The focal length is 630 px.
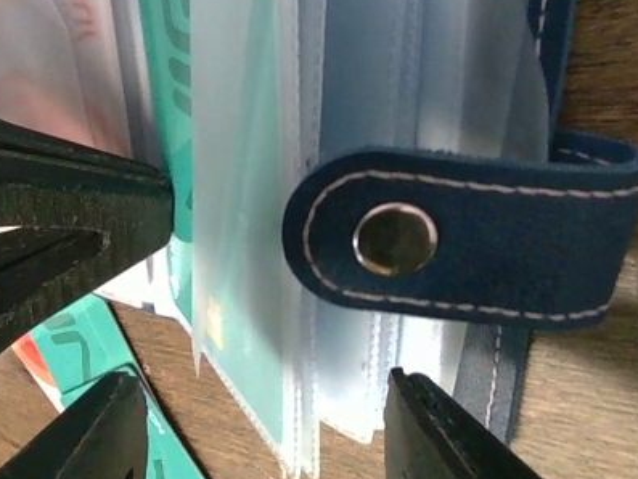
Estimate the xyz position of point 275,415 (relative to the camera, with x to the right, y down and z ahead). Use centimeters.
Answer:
(-0.7, 2.9, 10.7)

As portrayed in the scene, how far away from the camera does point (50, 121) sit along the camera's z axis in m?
0.137

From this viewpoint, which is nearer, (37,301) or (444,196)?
(444,196)

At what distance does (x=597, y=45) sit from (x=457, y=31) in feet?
0.064

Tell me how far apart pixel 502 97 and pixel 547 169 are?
0.059 feet

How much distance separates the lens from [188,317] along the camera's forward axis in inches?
5.67

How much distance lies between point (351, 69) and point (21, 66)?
8.9 centimetres

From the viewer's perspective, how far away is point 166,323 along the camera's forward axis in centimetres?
16.4

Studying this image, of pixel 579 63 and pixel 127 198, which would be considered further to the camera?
pixel 127 198

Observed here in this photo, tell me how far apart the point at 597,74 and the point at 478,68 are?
0.054 feet

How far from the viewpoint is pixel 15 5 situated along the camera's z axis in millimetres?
127

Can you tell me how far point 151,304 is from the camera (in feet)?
0.516

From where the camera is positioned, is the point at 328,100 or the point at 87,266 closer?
the point at 328,100

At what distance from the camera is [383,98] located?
0.274ft

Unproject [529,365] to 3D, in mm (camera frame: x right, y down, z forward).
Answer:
(35, 21, 110)

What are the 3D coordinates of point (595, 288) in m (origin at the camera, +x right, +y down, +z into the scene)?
(0.032, 0.006, 0.077)

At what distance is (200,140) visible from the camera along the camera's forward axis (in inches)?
4.05

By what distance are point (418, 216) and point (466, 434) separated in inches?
1.02

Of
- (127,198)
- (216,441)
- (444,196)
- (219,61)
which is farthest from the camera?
(216,441)

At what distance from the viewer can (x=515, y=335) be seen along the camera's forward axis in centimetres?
10.6

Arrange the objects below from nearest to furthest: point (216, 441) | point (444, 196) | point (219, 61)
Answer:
point (444, 196) < point (219, 61) < point (216, 441)

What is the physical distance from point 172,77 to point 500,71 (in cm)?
5.7

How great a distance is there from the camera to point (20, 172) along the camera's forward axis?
10.4 cm
